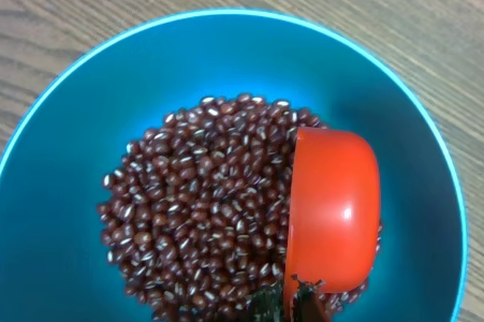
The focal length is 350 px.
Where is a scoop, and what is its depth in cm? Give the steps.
Location: (336, 188)
Endpoints: (328, 292), (340, 131)
Size in pixels = √((340 - 328)² + (292 - 131)²) = 161 px
True size ≈ 5.4 cm
Distance from the camera = focal length · true size / size in pixels = 350 · 5.4 / 161 = 11.7 cm
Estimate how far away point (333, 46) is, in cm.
12.7
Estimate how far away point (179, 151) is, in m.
0.16
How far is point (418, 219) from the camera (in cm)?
14.9
